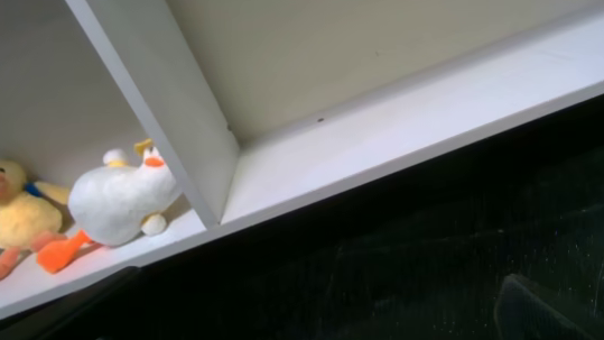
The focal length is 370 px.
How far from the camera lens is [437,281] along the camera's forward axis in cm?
29.5

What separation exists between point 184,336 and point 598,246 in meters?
0.367

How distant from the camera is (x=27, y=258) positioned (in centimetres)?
43.1

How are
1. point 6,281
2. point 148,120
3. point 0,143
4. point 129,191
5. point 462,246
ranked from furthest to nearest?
point 0,143, point 6,281, point 129,191, point 462,246, point 148,120

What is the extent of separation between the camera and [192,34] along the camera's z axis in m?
0.428

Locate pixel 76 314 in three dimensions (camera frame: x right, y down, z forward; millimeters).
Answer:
(-44, 28, 75)

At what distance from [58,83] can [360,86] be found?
354mm

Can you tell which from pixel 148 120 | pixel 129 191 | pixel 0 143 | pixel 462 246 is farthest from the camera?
pixel 0 143

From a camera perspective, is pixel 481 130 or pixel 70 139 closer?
pixel 481 130

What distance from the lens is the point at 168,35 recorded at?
38.0 cm

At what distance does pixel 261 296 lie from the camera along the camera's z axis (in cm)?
36.8

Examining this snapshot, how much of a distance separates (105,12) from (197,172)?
0.137 metres

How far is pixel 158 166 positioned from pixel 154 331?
17.7 centimetres

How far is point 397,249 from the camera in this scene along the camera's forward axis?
0.344 meters

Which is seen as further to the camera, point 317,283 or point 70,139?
point 70,139

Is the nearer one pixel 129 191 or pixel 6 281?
pixel 129 191

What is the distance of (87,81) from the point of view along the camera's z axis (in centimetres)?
43.3

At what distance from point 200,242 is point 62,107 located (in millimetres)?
262

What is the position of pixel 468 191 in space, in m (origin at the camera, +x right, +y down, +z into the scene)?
(0.173, 0.022, 0.369)

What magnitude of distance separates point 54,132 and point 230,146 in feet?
0.706

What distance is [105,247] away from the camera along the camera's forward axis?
0.377 metres

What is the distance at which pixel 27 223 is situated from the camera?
42.7 cm

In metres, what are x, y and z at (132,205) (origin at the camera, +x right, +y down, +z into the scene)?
(-0.157, 0.033, 0.351)
